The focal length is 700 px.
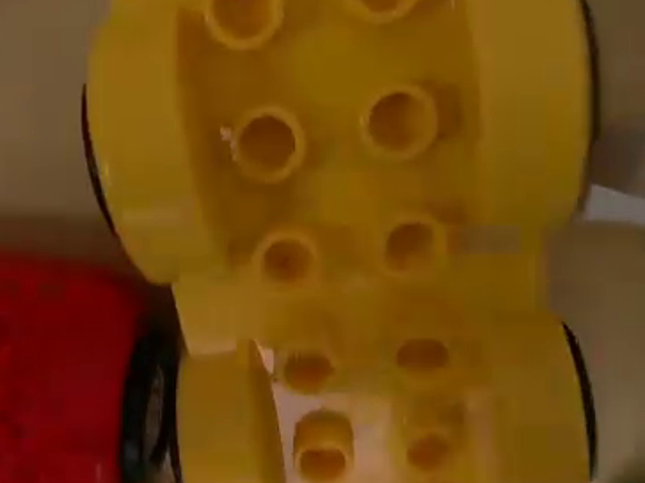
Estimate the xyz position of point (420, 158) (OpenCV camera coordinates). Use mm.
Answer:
(12, -10, 89)

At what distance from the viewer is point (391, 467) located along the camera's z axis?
103 mm

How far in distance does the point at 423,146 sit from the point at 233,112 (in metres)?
0.024

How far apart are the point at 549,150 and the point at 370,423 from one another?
4.5 cm

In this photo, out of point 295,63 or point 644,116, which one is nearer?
point 295,63

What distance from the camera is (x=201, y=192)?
0.087m

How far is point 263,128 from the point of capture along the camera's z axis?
0.089 m

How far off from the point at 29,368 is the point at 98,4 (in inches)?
2.23

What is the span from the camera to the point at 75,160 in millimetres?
114

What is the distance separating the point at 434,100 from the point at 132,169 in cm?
3.7

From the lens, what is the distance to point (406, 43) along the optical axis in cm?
8.6

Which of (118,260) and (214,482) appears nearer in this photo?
(214,482)

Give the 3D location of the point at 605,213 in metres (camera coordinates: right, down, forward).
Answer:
(0.044, -0.004, 0.115)

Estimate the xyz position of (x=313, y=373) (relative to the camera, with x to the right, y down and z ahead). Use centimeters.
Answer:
(-0.1, 1.9, 9.9)

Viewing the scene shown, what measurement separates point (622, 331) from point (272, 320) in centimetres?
6.4

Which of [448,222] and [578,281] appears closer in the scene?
[448,222]

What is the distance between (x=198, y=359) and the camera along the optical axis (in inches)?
3.98

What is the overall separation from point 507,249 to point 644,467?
0.210 ft

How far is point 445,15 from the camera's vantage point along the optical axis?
0.085 metres

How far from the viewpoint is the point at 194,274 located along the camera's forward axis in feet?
0.312

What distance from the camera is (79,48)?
10.9 centimetres
